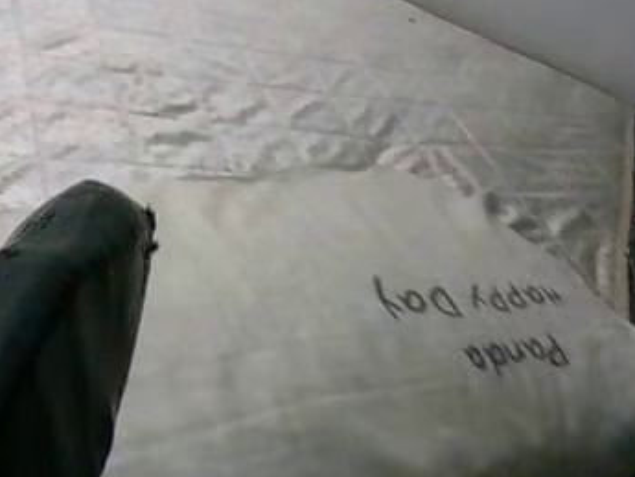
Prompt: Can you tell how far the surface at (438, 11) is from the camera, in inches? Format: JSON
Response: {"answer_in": 50.6}

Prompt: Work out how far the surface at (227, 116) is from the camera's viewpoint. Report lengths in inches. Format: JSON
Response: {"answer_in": 32.3}

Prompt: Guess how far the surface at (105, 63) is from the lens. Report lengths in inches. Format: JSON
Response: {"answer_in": 32.6}

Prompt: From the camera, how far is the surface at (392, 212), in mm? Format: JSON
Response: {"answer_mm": 500}

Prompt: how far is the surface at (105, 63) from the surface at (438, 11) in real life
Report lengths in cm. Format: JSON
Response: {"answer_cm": 66.9}

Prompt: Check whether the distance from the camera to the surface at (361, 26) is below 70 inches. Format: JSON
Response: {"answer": true}

